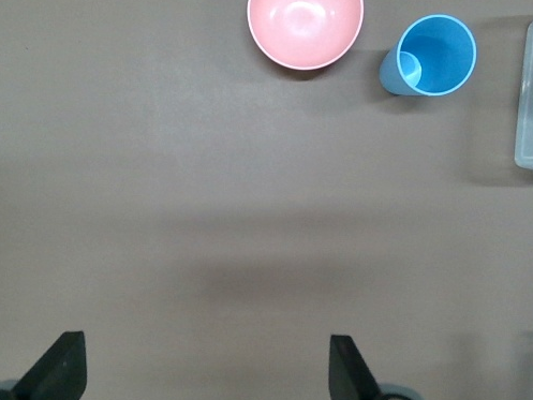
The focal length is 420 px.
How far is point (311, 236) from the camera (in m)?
0.56
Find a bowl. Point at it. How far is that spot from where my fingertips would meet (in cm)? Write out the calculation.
Where the fingertips would meet: pixel (211, 343), depth ≈ 16.4 cm
Bowl: pixel (306, 5), depth ≈ 52.1 cm
Forward = object depth − fingertip depth = 52.1 − 16.4 = 35.7 cm
Right of the fingertips ≈ 9.6 cm
Down from the fingertips ≈ -29.5 cm
Straight-line distance = √(forward² + right² + down²) = √(35.7² + 9.6² + (-29.5)²) = 47.3 cm
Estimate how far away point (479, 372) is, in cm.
58.1
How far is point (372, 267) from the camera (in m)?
0.57
